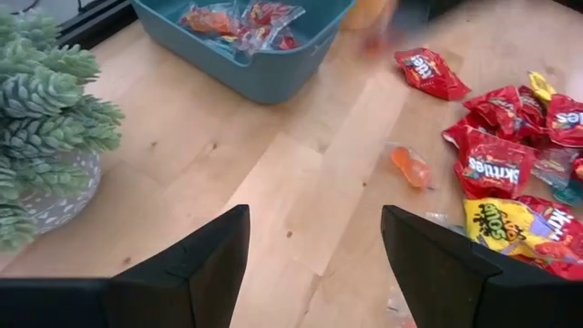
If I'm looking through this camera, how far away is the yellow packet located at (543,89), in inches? 13.0 inches.
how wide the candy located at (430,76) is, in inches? 1.9 inches.
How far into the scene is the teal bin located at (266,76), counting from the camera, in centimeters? 24.7 centimeters.
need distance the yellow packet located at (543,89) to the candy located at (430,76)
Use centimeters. 12.7 centimeters.
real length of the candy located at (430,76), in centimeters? 7.8 centimeters.
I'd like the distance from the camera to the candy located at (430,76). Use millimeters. 338 millimeters.
